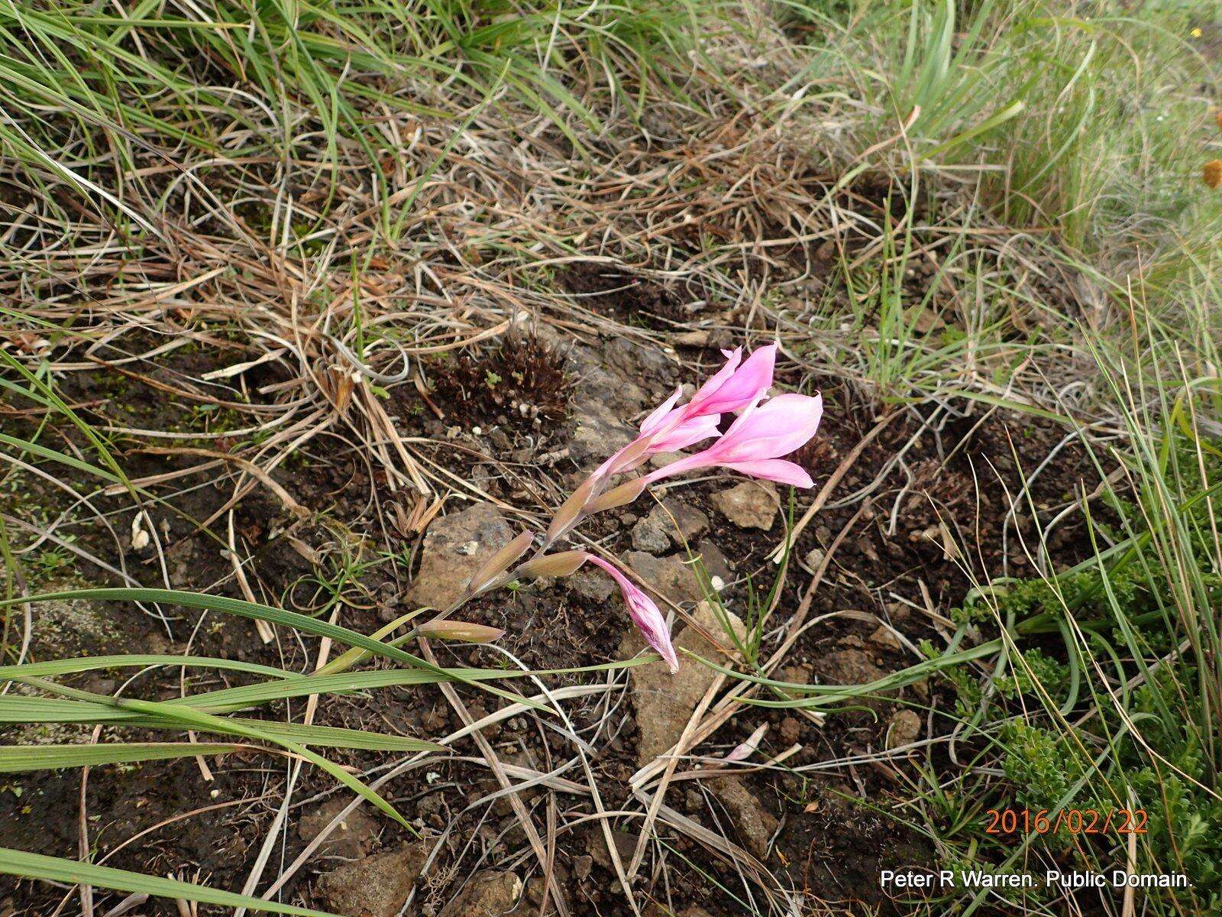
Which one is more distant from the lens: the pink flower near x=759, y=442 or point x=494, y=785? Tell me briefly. I'd go with point x=494, y=785.
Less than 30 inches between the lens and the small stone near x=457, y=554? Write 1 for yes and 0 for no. 1
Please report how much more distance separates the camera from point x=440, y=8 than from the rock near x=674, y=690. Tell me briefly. Point x=440, y=8 is farther by 5.3 inches.
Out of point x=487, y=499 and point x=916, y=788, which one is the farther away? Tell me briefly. I'd go with point x=487, y=499.
